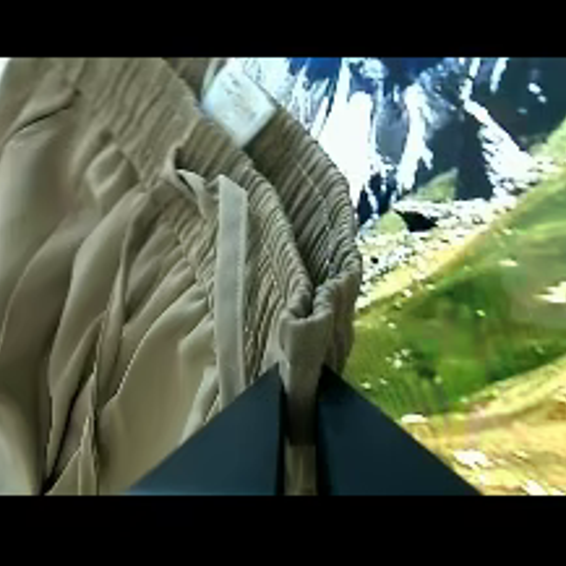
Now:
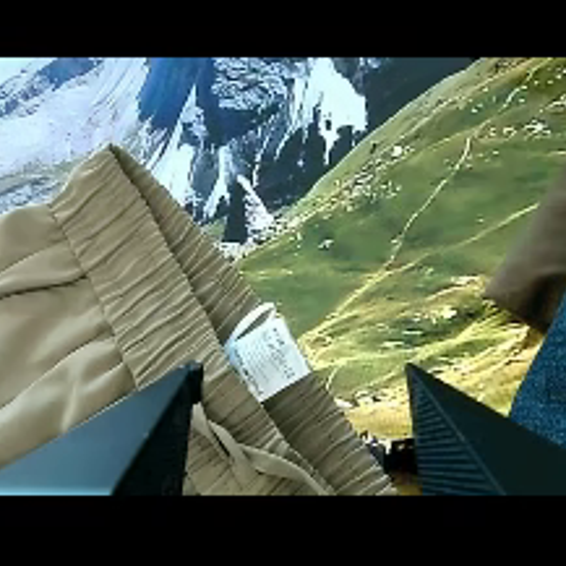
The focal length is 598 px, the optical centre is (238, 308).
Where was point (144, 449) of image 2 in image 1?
on the gripper
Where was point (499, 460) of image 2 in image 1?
on the gripper
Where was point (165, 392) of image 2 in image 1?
on the gripper
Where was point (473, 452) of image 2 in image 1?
on the gripper
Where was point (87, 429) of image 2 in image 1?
on the gripper
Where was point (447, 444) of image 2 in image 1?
on the gripper
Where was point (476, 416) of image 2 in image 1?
on the gripper
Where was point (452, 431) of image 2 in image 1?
on the gripper
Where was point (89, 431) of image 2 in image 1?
on the gripper
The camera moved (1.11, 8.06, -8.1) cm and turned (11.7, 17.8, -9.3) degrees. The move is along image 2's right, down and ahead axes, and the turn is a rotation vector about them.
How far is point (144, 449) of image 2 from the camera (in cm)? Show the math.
Match in image 1: it moves with the camera, so can't triangulate
Depth ≈ 12.3 cm
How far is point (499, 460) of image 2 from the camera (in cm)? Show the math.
Match in image 1: it moves with the camera, so can't triangulate
Depth ≈ 11.0 cm
